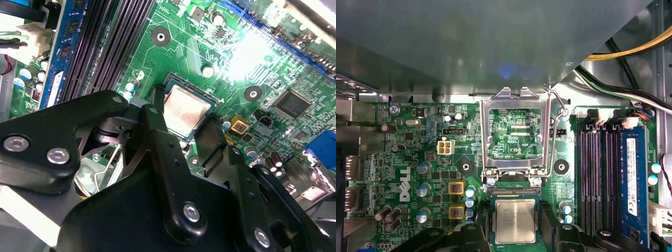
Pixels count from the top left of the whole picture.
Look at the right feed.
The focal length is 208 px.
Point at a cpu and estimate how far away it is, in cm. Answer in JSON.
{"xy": [515, 221], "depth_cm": 15.1}
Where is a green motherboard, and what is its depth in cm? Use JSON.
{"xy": [415, 173], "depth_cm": 15.9}
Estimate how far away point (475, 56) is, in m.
0.091
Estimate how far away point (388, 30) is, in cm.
6.9
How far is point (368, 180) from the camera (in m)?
0.157
